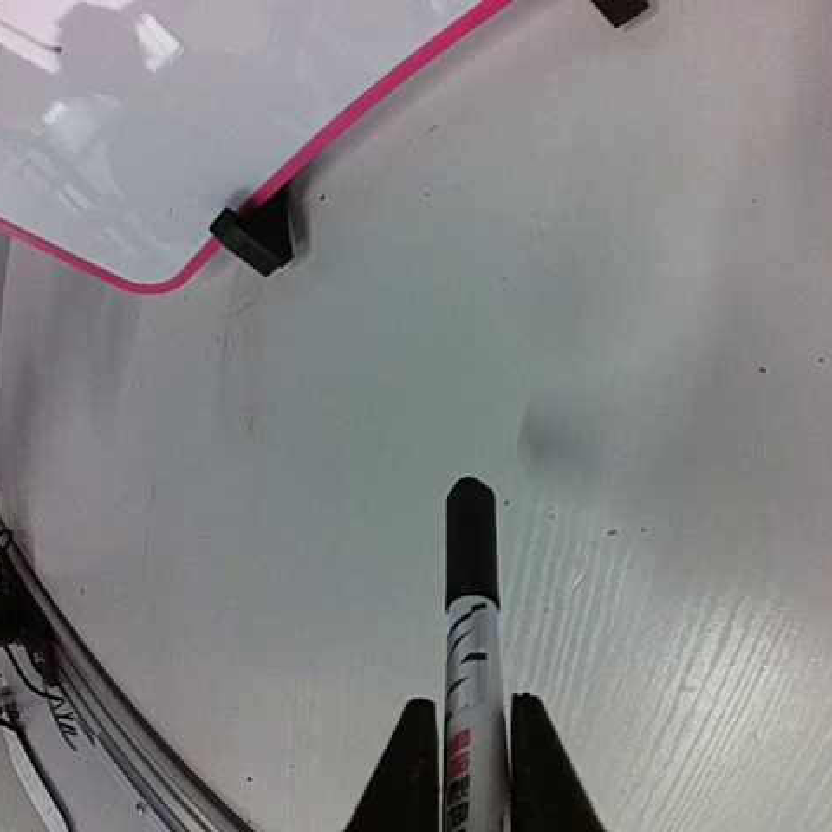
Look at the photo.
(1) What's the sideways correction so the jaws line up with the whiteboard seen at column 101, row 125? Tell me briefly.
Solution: Should be 5.2 inches to the left.
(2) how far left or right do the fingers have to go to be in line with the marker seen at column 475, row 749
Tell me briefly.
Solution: I'd say 0.1 inches to the left.
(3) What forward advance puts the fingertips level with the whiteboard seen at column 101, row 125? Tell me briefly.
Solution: That'd be 5.2 inches.
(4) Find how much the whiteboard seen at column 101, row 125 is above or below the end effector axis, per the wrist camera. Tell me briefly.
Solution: I'd say 4.2 inches up.
